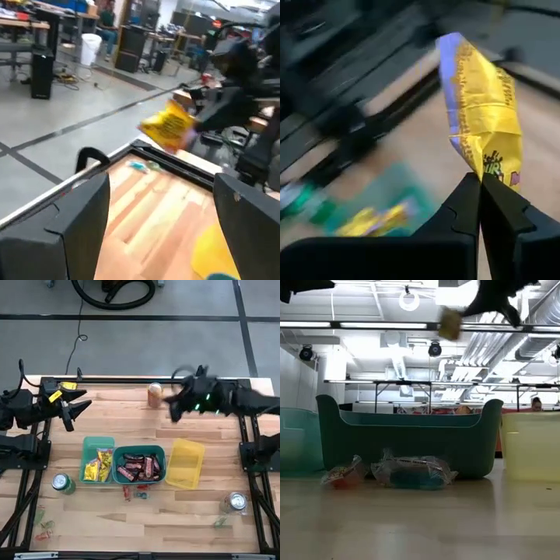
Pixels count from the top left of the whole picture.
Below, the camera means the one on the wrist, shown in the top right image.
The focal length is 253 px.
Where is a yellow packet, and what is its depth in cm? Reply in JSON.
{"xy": [484, 117], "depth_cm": 11.0}
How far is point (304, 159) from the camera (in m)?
0.723
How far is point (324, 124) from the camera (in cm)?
52.5
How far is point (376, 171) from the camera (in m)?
0.579
